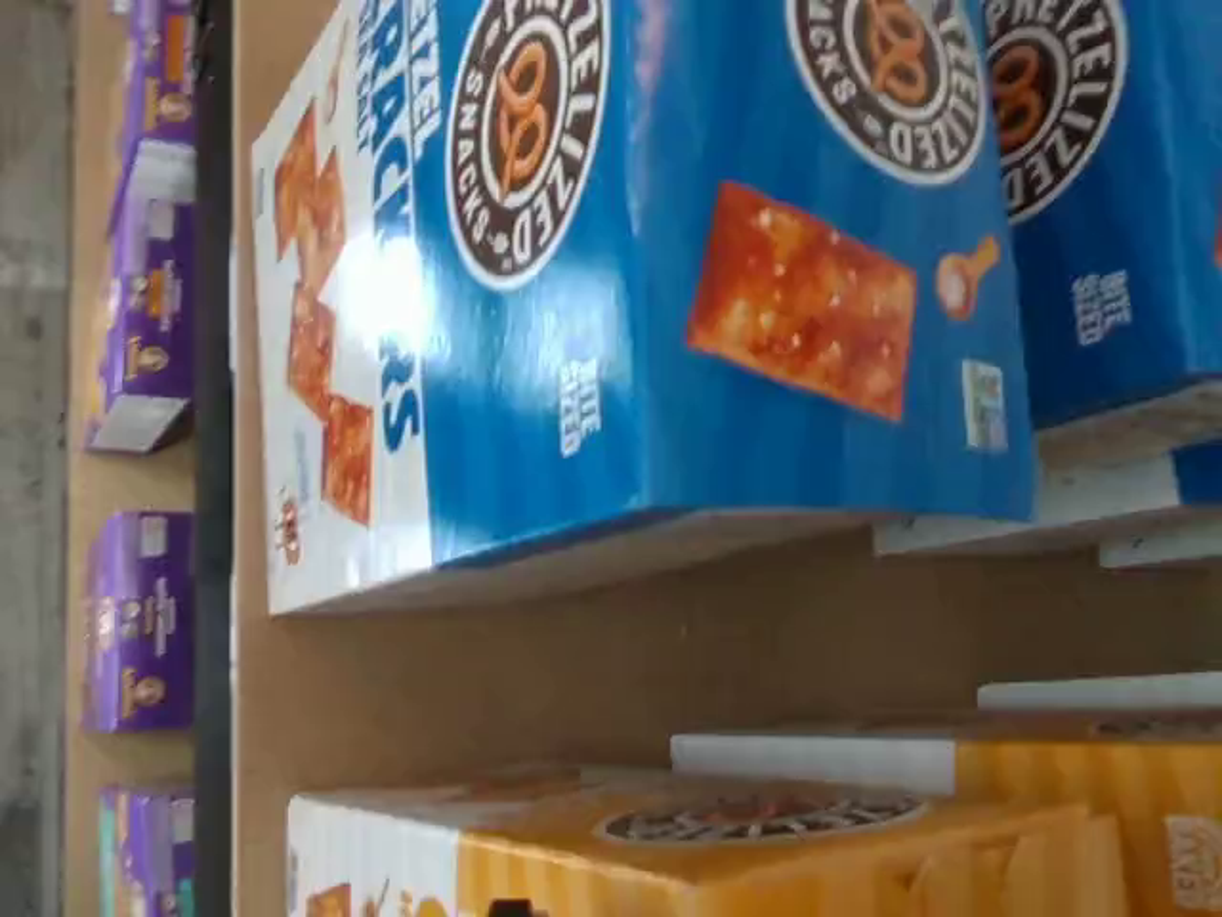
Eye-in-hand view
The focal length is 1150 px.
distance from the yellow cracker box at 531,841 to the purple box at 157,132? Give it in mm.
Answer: 741
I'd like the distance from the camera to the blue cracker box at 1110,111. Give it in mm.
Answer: 228
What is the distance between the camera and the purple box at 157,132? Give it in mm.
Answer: 791
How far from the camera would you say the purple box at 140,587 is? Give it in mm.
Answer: 729
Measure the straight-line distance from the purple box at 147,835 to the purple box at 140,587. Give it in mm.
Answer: 152
